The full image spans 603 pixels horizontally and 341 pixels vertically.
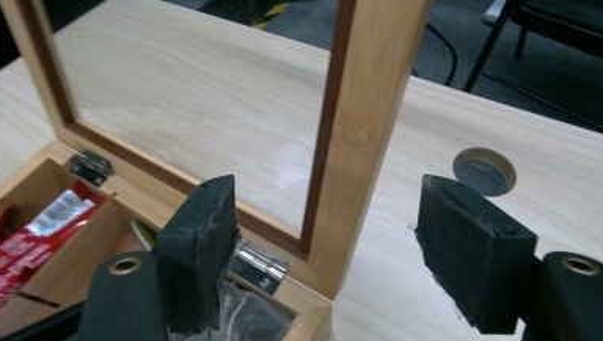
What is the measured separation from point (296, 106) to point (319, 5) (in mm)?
1410

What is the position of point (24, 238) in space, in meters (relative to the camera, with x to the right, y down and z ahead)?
(-0.175, 0.043, 0.210)

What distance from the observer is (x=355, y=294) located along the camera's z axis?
9.41 inches

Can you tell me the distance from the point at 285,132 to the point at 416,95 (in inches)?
5.45

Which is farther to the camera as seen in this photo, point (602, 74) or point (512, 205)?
point (602, 74)

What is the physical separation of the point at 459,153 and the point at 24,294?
32.5 centimetres

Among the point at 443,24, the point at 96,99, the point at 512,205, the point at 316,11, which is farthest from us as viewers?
the point at 316,11

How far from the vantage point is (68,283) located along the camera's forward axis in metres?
0.204

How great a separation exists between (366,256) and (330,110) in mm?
167

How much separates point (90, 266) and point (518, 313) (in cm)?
23.2

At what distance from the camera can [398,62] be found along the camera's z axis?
9.7cm

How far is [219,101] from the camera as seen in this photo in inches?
14.17

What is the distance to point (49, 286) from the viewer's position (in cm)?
19.4

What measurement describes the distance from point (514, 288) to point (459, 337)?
0.587 ft

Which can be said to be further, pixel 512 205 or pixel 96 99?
pixel 96 99

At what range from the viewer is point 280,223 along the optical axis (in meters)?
0.173

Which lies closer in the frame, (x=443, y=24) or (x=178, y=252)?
(x=178, y=252)

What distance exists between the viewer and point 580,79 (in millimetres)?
1187

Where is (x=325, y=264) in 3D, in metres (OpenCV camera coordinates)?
(0.011, 0.044, 0.157)

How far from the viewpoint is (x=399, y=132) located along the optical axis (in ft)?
1.044

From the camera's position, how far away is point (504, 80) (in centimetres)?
118.5

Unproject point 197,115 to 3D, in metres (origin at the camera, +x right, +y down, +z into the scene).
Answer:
(-0.108, -0.057, 0.350)

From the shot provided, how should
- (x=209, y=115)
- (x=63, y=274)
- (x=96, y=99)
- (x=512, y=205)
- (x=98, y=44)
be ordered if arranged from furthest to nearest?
(x=98, y=44) → (x=96, y=99) → (x=209, y=115) → (x=512, y=205) → (x=63, y=274)
